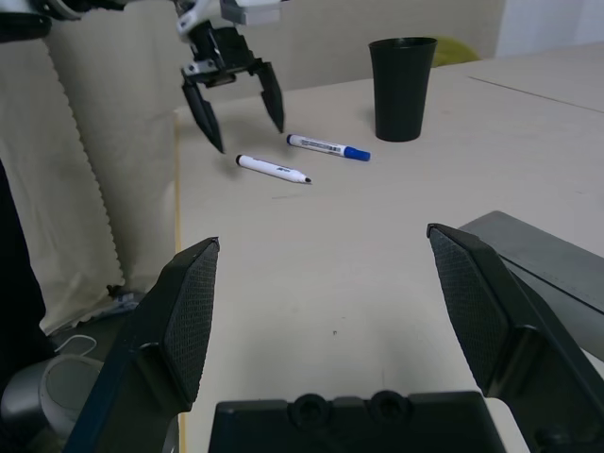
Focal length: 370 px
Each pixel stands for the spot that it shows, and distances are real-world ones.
**I want to know how far pixel (519, 409) is from pixel (363, 265). No need to be exact.**
22 centimeters

**Where along the depth axis is pixel (376, 385), counting from the camera? No need to be exact.**
21 centimeters

**Let me know the depth of pixel (133, 20). No need to be exact.**
92 centimeters

**Estimate the camera's range to pixel (81, 394). No need to be exact.**
31 centimeters

**Please tell me whether pixel (363, 265) or pixel (275, 360) is farther from the camera.**
pixel (363, 265)

**Of pixel (519, 409) and pixel (515, 97), which lies nearer to the camera?**
pixel (519, 409)

**Please give distance of pixel (275, 360) from pixel (376, 385). No need to be exact.**
6 centimeters

**Not the pixel distance, the real one: how far is pixel (133, 20) from pixel (81, 394)? No need to be exact.**
92 centimeters

